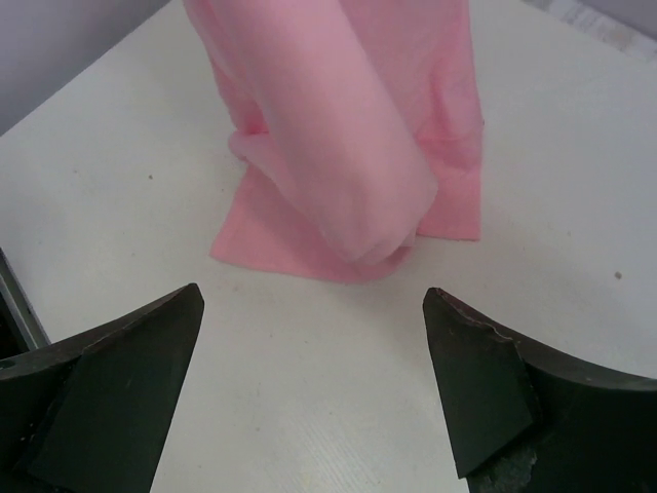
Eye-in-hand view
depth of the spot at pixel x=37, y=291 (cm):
49.0
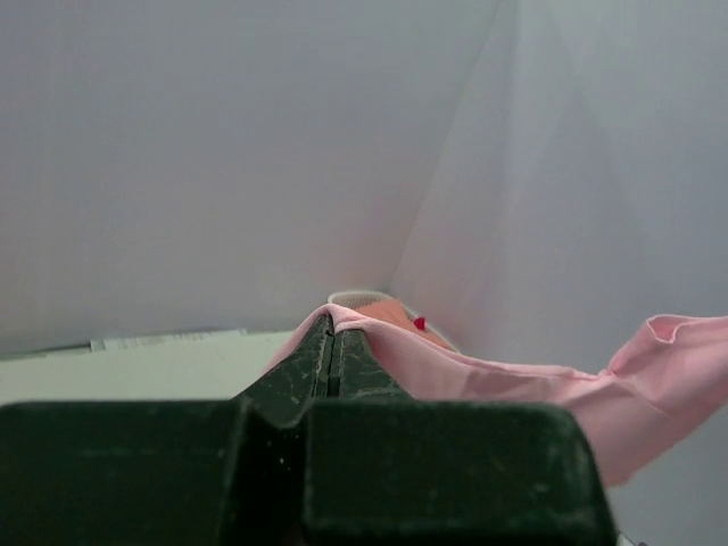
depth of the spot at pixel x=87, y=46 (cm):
63.6
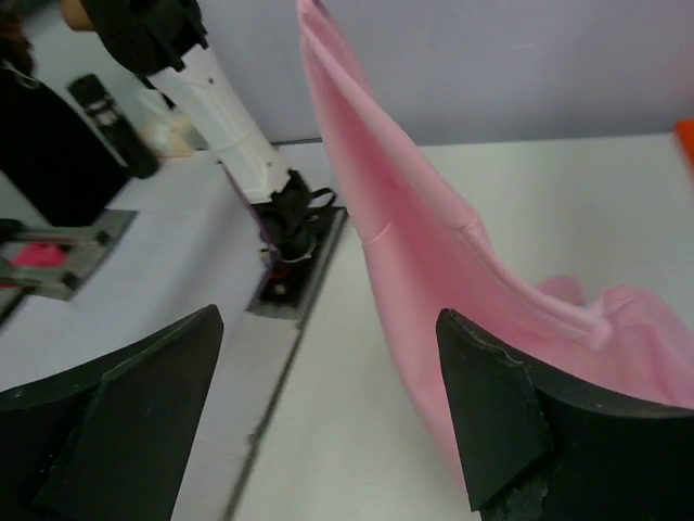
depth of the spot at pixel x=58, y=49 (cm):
145.8
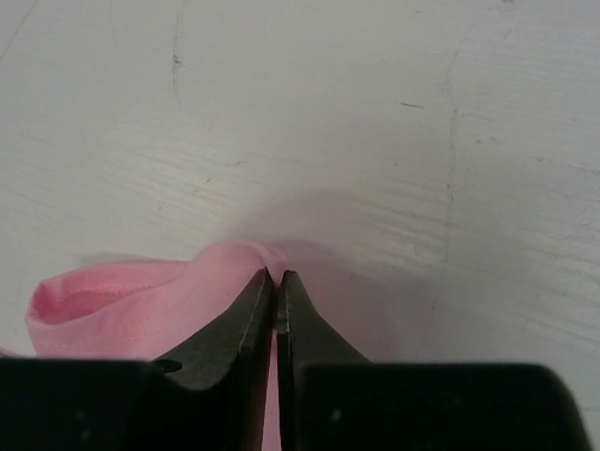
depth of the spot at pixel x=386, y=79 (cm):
17.0
